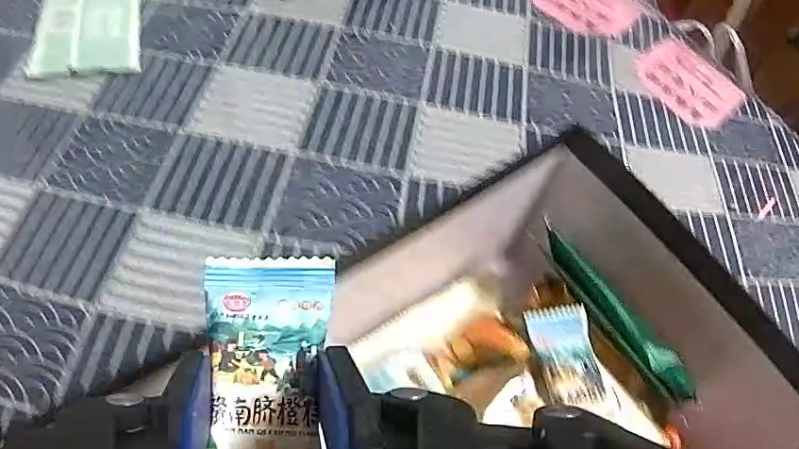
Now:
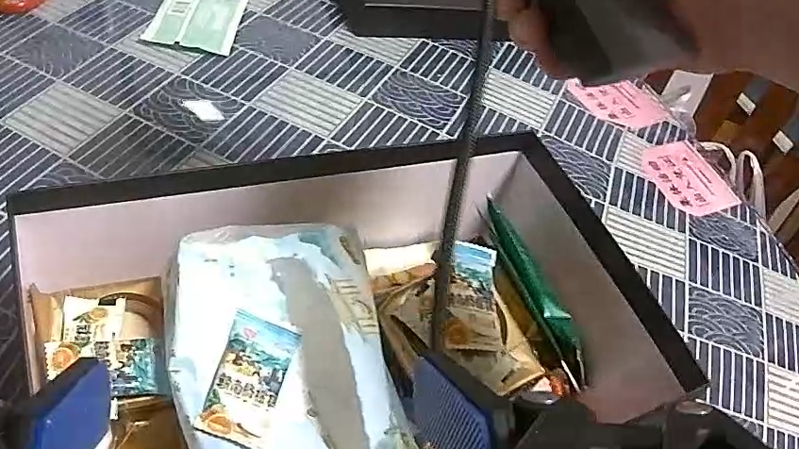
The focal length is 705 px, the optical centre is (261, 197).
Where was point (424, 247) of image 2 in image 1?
[468, 288]
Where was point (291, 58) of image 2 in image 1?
[216, 51]
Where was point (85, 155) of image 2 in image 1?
[8, 264]
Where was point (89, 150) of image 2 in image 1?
[10, 256]
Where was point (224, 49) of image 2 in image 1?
[131, 62]
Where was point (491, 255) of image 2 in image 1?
[581, 316]
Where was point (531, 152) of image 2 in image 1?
[578, 147]
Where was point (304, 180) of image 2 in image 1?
hidden
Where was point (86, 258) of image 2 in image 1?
out of view
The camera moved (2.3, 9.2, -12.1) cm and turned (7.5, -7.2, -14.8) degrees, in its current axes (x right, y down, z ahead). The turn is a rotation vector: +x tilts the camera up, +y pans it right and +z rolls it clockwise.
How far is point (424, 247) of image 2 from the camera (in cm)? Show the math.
Same point in image 1: (468, 288)
Lens distortion: small
Corrected for the turn = (468, 288) rotated by (-7.5, 7.2, 14.8) degrees = (530, 456)
Shift in y = 456 - 247 = 209 px
Pixels from centre = 456 - 197 = 259 px
Depth = (focal length * move down - pixels from centre * move ahead) / shift = (705 * 9.2 - 259 * (-12.1)) / 209 = (6486 - (-3133.9)) / 209 = 9619.9 / 209 = 46.0 cm
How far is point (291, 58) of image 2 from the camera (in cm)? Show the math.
Same point in image 1: (216, 51)
Lens distortion: small
Corrected for the turn = (216, 51) rotated by (-7.5, 7.2, 14.8) degrees = (330, 149)
Shift in y = 149 - 58 = 91 px
Pixels from centre = 149 - 197 = -48 px
Depth = (focal length * move down - pixels from centre * move ahead) / shift = (705 * 9.2 - (-48) * (-12.1)) / 91 = (6486 - 580.8) / 91 = 5905.2 / 91 = 64.9 cm
